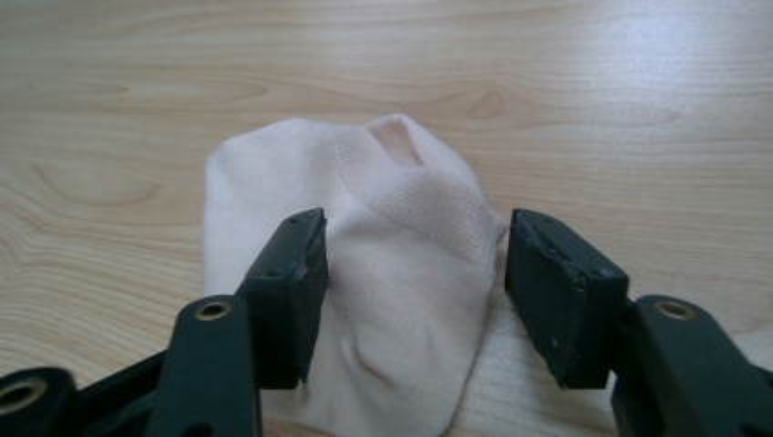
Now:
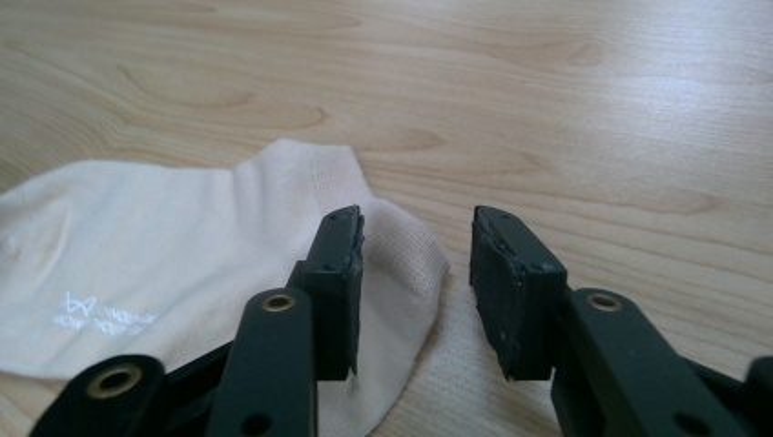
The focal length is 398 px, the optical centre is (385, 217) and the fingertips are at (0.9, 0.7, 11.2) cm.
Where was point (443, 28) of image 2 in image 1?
[346, 87]
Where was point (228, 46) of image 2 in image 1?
[138, 131]
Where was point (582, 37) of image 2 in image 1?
[483, 84]
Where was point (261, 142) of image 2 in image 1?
[166, 243]
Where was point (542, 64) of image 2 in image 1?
[443, 121]
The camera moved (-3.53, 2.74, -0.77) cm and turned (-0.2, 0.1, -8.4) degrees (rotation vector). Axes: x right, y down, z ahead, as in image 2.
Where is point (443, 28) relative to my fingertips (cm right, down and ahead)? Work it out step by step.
Match in image 1: (346, 87)
Lens distortion: small
Corrected for the turn = (346, 87) rotated by (0.2, -0.1, 8.4) degrees = (365, 81)
Shift in x = 365 − 443 = -78 px
Pixels from centre = 365 − 385 = -20 px
Depth = (focal length × move right − pixels from centre × move ahead) ÷ shift = (398 × (-3.53) − (-20) × (-0.77)) ÷ (-78) = (-1404.94 − 15.4) ÷ (-78) = -1420.34 ÷ (-78) = 18.2 cm
Right of the camera ≈ 2.7 cm
Down from the camera ≈ -8.8 cm
From the fingertips = (right, down, depth) − fingertips = (2.7, -8.8, 18.2) − (0.9, 0.7, 11.2) = (1.8, -9.5, 7.0) cm
Between the fingers? no
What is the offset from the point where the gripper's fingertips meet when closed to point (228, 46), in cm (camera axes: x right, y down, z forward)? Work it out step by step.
Match in image 1: (138, 131)
Lens distortion: small
Corrected for the turn = (138, 131) rotated by (0.2, -0.1, 8.4) degrees = (152, 94)
Shift in x = 152 − 228 = -76 px
Pixels from centre = 152 − 385 = -233 px
Depth = (focal length × move right − pixels from centre × move ahead) ÷ shift = (398 × (-3.53) − (-233) × (-0.77)) ÷ (-76) = (-1404.94 − 179.41) ÷ (-76) = -1584.35 ÷ (-76) = 20.8 cm
Right of the camera ≈ -8.3 cm
Down from the camera ≈ -9.1 cm
From the fingertips = (right, down, depth) − fingertips = (-8.3, -9.1, 20.8) − (0.9, 0.7, 11.2) = (-9.2, -9.8, 9.6) cm
Between the fingers? no
